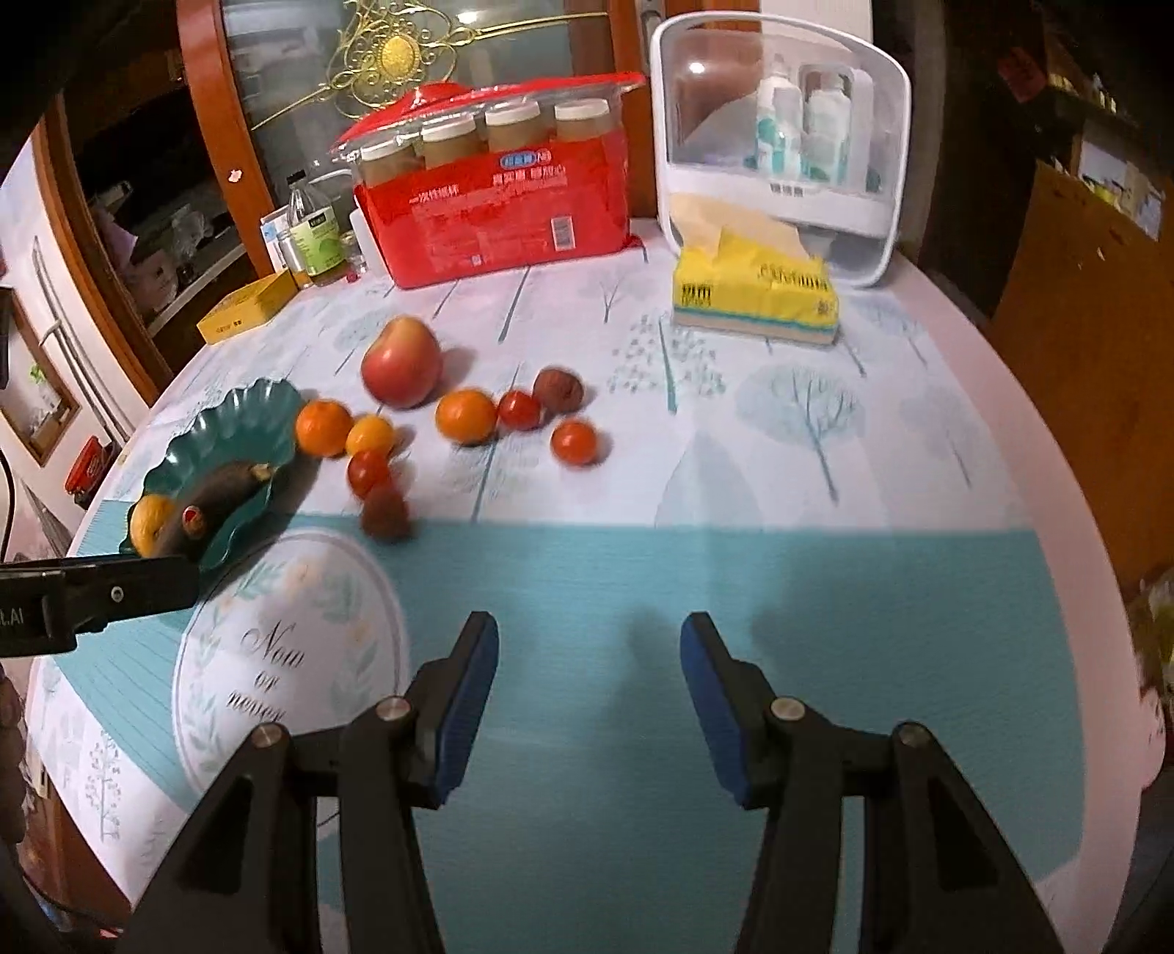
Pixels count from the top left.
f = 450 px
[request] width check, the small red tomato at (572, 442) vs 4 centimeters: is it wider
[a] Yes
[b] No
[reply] b
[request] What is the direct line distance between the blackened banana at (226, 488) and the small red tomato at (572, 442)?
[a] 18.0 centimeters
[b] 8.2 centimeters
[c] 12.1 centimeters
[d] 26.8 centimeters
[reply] d
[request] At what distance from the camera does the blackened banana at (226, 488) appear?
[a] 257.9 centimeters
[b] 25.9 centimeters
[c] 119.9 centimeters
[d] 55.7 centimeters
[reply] b
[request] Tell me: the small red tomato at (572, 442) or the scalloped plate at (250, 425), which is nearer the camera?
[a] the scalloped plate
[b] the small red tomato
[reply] b
